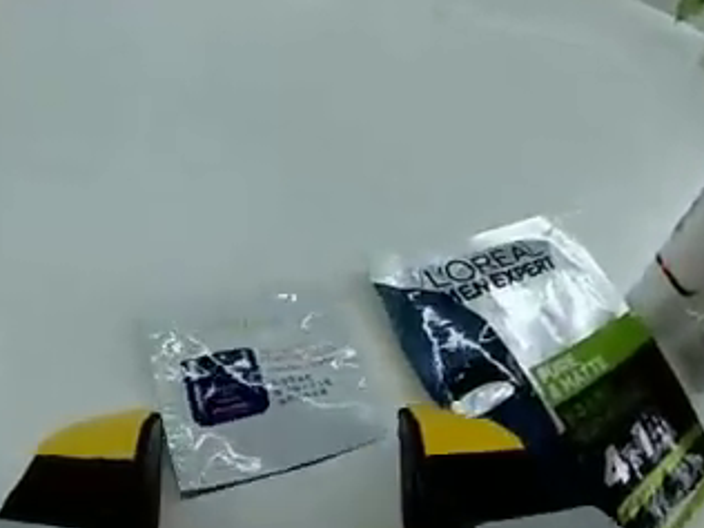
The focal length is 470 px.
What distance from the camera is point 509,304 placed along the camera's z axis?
0.578 ft

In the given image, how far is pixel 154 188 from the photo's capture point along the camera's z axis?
17.7cm

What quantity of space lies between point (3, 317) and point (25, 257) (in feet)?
0.089

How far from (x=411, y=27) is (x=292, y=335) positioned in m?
0.308

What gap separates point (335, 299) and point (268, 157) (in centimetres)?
8.0

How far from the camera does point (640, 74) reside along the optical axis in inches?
18.44

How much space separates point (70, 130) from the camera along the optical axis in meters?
0.188

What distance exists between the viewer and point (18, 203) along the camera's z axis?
153 millimetres

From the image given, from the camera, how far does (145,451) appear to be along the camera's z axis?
0.284 feet

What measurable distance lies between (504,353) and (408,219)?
0.232 feet

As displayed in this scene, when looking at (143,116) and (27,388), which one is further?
(143,116)

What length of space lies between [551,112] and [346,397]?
0.879 feet

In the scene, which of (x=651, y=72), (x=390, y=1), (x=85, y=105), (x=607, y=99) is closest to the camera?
(x=85, y=105)

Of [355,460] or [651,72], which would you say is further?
[651,72]

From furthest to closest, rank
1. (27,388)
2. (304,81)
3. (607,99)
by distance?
(607,99), (304,81), (27,388)

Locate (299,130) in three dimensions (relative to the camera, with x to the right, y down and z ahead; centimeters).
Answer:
(-2.5, -6.5, 22.4)

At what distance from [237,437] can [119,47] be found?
0.248 meters

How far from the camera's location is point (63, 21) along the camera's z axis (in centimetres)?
26.2

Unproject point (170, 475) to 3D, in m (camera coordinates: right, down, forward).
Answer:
(-0.046, 0.059, 0.112)

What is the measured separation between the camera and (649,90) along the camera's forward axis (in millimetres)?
435

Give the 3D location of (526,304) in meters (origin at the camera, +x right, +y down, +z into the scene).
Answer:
(0.070, 0.017, 0.178)

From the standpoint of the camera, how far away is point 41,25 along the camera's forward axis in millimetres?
253

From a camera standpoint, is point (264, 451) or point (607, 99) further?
point (607, 99)
